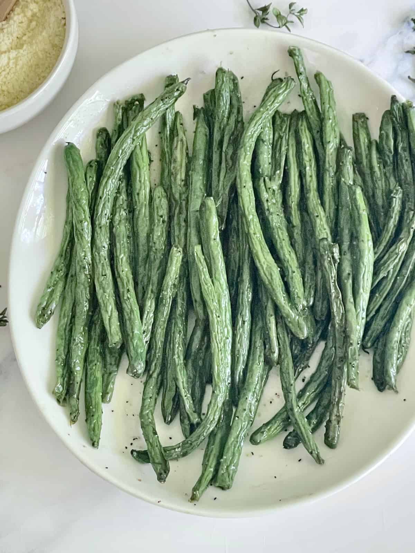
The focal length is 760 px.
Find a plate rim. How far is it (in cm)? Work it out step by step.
Pixel: (14, 329)
Edge pixels: (160, 44), (216, 515)
Size in pixels = √((216 - 160)² + (515 - 44)²) = 474 px
True size ≈ 24.7 cm
Depth = focal length · true size / size in pixels = 760 · 24.7 / 474 = 39.6 cm
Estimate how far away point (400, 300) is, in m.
0.40
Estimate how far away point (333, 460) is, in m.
0.40
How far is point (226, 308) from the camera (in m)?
0.39
